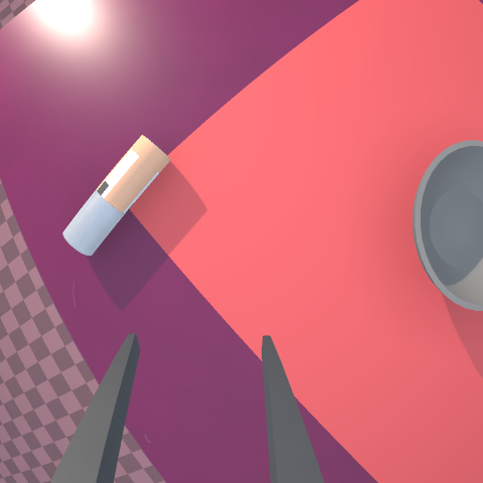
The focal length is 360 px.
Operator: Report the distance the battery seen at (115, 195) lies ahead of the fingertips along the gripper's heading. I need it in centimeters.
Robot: Roughly 7.8 cm.
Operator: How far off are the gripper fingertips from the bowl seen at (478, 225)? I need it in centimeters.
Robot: I'd put it at 16.8 cm.
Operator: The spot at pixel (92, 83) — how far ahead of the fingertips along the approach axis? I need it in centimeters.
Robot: Estimated 14.2 cm.
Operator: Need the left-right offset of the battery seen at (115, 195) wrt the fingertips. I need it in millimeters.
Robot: 48 mm left, approximately.
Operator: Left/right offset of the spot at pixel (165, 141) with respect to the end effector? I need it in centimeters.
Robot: Maybe 2.6 cm left.
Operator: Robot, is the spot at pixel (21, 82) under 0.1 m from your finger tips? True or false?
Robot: False
